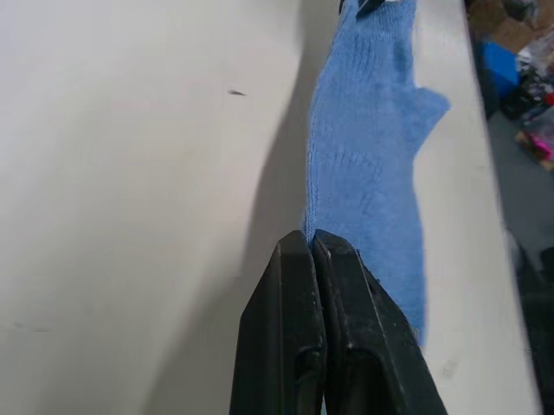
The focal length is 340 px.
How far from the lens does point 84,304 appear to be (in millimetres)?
99

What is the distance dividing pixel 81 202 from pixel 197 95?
7.0cm

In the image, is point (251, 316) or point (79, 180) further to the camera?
point (79, 180)

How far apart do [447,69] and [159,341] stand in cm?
27.8

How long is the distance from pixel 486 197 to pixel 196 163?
0.547 feet

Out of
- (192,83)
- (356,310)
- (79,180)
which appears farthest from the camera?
(192,83)

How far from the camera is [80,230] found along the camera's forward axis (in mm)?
109

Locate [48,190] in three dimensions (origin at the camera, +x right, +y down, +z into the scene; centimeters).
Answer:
(-7.4, -0.6, 11.2)

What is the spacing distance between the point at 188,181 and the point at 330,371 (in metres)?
0.090

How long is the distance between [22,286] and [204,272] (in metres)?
0.051

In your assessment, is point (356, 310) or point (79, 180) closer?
point (356, 310)

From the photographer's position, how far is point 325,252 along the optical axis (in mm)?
77

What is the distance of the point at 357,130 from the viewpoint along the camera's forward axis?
0.153 metres

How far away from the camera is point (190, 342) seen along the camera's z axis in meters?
0.102

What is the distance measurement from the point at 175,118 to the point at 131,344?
0.291 feet

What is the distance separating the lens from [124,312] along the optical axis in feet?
0.332

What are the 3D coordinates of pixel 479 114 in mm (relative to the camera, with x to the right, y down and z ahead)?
(147, -68, 247)

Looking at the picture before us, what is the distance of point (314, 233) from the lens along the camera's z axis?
0.318 feet

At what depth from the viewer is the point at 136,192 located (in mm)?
121

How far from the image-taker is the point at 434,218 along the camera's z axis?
6.64 inches

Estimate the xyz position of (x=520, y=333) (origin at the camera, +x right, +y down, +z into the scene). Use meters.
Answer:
(0.113, 0.058, 0.157)

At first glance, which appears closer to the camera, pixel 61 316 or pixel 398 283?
pixel 61 316

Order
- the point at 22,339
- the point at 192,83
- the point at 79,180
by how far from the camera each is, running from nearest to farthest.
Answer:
the point at 22,339 → the point at 79,180 → the point at 192,83
